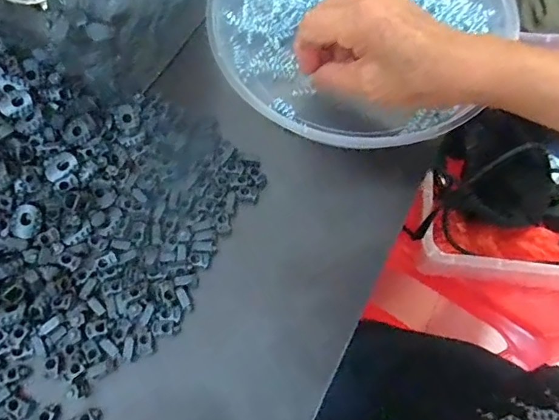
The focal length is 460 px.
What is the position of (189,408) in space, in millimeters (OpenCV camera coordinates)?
(-55, 119, 286)

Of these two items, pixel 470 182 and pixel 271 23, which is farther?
pixel 470 182

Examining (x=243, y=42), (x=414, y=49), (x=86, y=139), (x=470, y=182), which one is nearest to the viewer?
(x=414, y=49)

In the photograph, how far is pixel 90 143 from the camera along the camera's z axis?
0.326m

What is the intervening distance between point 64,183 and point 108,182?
3.0cm

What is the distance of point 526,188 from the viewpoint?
1.659 feet

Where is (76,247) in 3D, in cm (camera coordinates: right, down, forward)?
(-13.6, 2.5, 30.9)

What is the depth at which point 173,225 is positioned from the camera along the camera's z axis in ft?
1.037

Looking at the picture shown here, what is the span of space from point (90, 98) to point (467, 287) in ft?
1.621

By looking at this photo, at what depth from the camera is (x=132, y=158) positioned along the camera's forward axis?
1.095 ft

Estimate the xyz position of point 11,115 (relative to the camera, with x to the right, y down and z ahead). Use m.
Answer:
(-0.184, -0.065, 0.311)

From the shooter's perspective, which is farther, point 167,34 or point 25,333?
point 167,34

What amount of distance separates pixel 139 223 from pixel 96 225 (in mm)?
29

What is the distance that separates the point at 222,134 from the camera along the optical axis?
0.347 metres

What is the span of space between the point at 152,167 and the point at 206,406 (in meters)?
0.165

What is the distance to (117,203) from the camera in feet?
1.053

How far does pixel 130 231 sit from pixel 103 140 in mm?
73

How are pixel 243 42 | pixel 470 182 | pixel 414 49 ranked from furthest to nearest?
1. pixel 470 182
2. pixel 243 42
3. pixel 414 49

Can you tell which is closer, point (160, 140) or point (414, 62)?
point (414, 62)

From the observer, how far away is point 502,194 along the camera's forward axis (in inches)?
19.32

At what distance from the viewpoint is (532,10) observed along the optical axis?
681mm

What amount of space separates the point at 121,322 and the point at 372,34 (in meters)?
0.233

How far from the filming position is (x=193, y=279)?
30.2 cm
